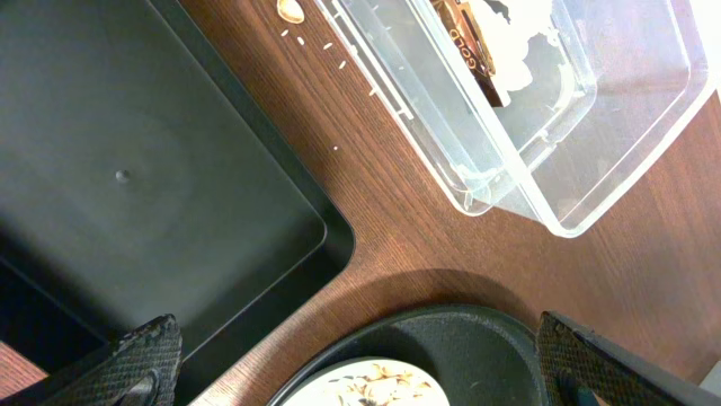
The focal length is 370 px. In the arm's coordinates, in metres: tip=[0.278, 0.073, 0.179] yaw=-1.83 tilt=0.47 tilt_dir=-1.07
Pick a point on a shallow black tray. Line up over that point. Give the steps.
Shallow black tray: pixel (171, 215)
Going straight down, the gripper lands at: (271, 216)
Error right in the image ≈ -0.066 m
Error up in the image ≈ 0.003 m
Image right, in the arm's axes = (cos(yaw), sin(yaw)) = (cos(-1.83), sin(-1.83)) = (-0.256, -0.967)
Image up, in the arm's axes = (-sin(yaw), cos(yaw)) = (0.967, -0.256)
Move = error right × image right + error up × image up = -0.066 × (-0.256, -0.967) + 0.003 × (0.967, -0.256) = (0.020, 0.063) m
Target = tip + move = (0.278, 0.073) + (0.020, 0.063) = (0.298, 0.136) m
Length of the move = √(0.020² + 0.063²) = 0.066 m
Lined up to begin with (within 0.02 m)? 0.066 ≥ 0.02, so no
